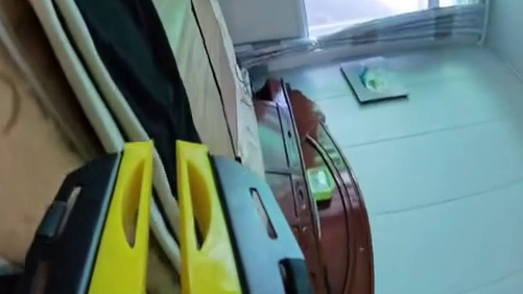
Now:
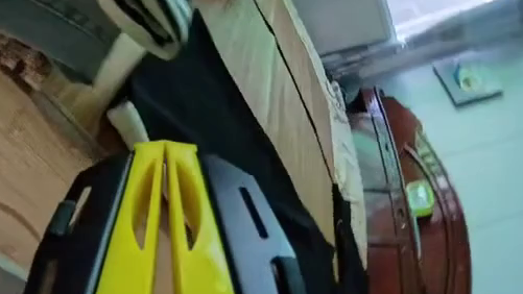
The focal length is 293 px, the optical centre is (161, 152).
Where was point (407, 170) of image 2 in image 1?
[308, 157]
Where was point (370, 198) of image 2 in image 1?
[271, 179]
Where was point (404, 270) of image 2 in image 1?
[307, 248]
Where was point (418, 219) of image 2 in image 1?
[317, 202]
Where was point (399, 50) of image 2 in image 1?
[309, 48]
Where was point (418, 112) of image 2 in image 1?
[322, 106]
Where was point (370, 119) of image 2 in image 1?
[274, 107]
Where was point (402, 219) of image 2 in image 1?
[302, 201]
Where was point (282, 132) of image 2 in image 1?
[188, 81]
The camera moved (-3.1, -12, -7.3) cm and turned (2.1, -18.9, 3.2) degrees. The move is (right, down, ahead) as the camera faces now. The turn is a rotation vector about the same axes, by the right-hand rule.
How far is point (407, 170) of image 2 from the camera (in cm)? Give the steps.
Same point in image 1: (308, 157)
Lens distortion: too large to triangulate
Depth by eye ~ 182.0 cm
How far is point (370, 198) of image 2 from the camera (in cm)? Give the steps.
Same point in image 1: (271, 179)
Lens distortion: too large to triangulate
Depth by eye ~ 172.1 cm
